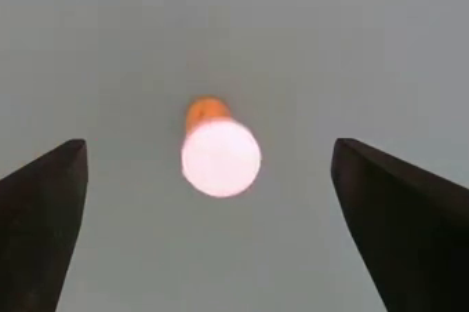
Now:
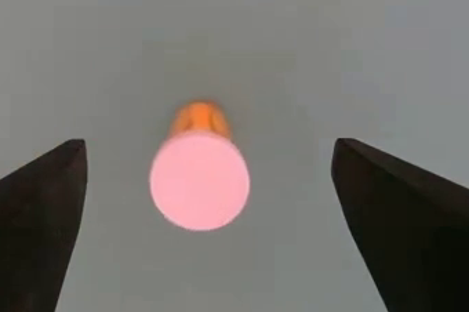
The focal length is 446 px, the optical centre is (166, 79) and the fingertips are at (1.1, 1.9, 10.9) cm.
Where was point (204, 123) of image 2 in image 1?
[216, 114]
